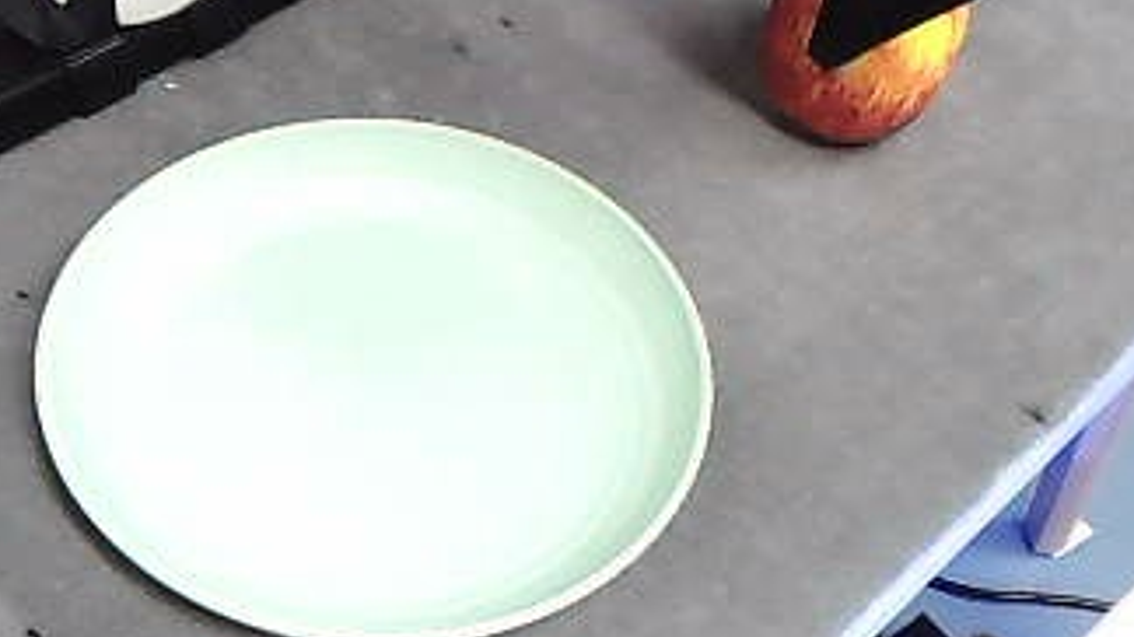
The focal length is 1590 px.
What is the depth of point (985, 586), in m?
1.364
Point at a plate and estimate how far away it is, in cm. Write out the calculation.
Pixel: (372, 376)
Opposite edges: (36, 383), (712, 383)
Size in the image = 712 - 36 = 676 px
True size ≈ 20.0 cm
Distance = focal length · true size / size in the image = 1590 · 20.0 / 676 = 47.0 cm
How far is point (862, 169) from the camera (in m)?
0.586
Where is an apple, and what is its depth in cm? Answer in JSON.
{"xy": [855, 103], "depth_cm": 56.4}
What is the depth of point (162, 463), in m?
0.467
